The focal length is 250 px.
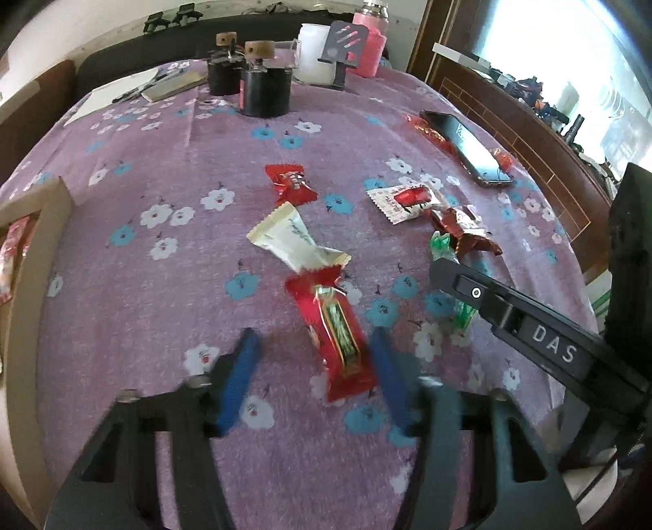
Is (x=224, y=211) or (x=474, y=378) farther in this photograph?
(x=224, y=211)

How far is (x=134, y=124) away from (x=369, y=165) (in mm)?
297

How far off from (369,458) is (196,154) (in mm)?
259

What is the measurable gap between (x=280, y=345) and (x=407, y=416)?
0.08 meters

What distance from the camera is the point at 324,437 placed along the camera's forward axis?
0.10 meters

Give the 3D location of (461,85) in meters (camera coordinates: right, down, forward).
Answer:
(0.672, -0.828, 0.763)

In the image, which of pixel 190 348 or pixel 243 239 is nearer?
pixel 190 348

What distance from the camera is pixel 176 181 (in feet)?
0.57

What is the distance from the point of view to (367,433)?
0.343 ft

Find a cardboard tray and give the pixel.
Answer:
(40,261)

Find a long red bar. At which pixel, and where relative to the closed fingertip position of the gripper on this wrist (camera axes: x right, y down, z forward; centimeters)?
[335,330], offset (1.0, -0.6, -1.9)

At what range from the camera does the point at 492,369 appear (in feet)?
0.42

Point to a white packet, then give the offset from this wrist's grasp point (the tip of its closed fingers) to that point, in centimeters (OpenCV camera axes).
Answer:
[298, 238], offset (-0.9, -5.1, 1.2)

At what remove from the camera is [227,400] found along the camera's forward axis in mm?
74

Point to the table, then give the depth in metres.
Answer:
(170, 134), 0.208 metres

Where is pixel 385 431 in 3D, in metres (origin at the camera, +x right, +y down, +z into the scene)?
(0.037, 0.084, 0.106)

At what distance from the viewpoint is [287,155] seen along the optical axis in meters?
0.21

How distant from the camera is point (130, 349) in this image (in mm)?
108

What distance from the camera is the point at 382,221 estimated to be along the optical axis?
18.0 cm

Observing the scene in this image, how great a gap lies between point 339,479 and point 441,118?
1.392ft
